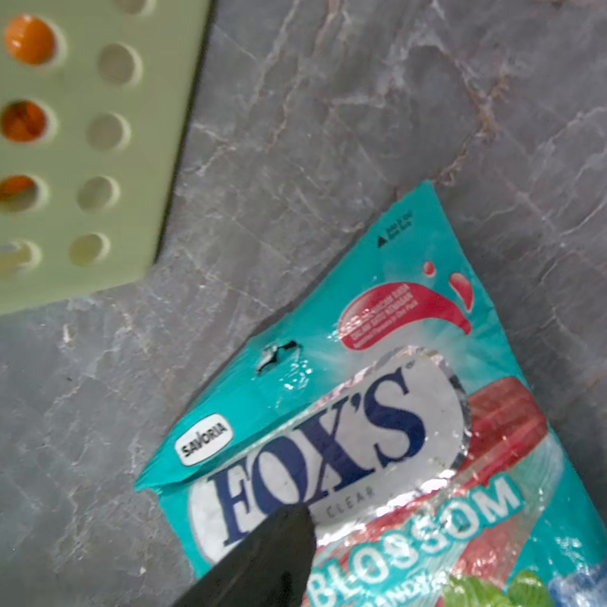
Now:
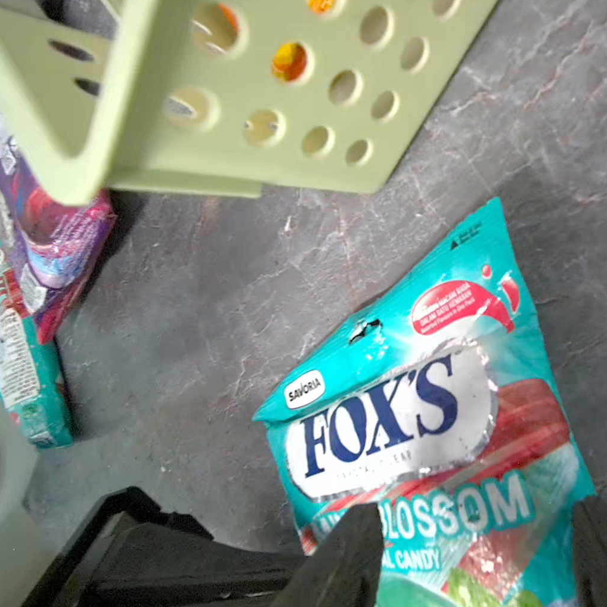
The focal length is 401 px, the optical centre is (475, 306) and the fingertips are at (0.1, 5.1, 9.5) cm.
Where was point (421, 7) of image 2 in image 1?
[85, 84]
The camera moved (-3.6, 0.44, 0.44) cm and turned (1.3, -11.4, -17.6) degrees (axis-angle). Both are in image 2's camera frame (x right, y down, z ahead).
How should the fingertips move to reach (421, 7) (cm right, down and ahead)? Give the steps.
Match in image 1: (85, 84)
Lens distortion: small
Corrected for the turn = (85, 84) rotated by (-1.3, 11.4, 17.6) degrees = (286, 43)
Parallax in x = 286 − 421 = -135 px
Pixels from centre = 286 − 475 = -189 px
Depth = (focal length × move right − pixels from centre × move ahead) ÷ parallax = (401 × (-3.6) − (-189) × 0.44) ÷ (-135) = (-1443.6 − (-83.16)) ÷ (-135) = -1360.44 ÷ (-135) = 10.1 cm
Right of the camera ≈ -1.4 cm
Down from the camera ≈ -7.0 cm
From the fingertips = (right, down, depth) − fingertips = (-1.4, -7.0, 10.1) − (0.1, 5.1, 9.5) = (-1.5, -12.1, 0.6) cm
Between the fingers? no
